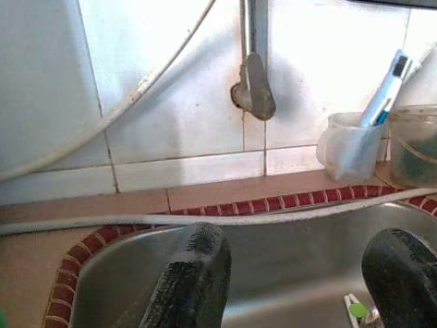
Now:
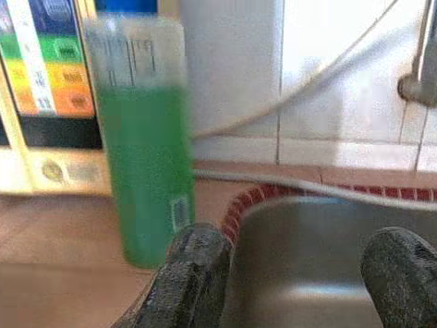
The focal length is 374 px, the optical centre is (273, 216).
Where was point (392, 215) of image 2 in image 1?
[248, 231]
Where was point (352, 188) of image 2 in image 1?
[203, 210]
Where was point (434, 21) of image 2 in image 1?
[253, 30]
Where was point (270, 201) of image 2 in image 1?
[112, 245]
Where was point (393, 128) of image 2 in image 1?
[235, 138]
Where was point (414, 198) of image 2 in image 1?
[266, 209]
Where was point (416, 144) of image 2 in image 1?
[261, 150]
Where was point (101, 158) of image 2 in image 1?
out of view
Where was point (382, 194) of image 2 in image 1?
[235, 212]
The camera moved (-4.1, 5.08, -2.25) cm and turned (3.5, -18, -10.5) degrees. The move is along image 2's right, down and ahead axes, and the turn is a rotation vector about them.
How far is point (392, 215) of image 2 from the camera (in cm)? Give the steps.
In image 1: (248, 231)
Lens distortion: small
With the camera's turn undone = (248, 231) rotated by (-3.5, 18, 10.5) degrees = (362, 261)
Shift in y = 261 − 215 = 46 px
Pixels from centre = 261 − 216 = 45 px
Depth = (focal length × move down − pixels from centre × move ahead) / shift = (374 × 5.08 − 45 × (-2.25)) / 46 = (1899.92 − (-101.25)) / 46 = 2001.17 / 46 = 43.5 cm
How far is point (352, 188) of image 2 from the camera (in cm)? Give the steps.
In image 1: (203, 210)
Lens distortion: small
With the camera's turn undone = (203, 210) rotated by (-3.5, 18, 10.5) degrees = (321, 231)
Shift in y = 231 − 188 = 43 px
Pixels from centre = 231 − 216 = 15 px
Depth = (focal length × move down − pixels from centre × move ahead) / shift = (374 × 5.08 − 15 × (-2.25)) / 43 = (1899.92 − (-33.75)) / 43 = 1933.67 / 43 = 45.0 cm
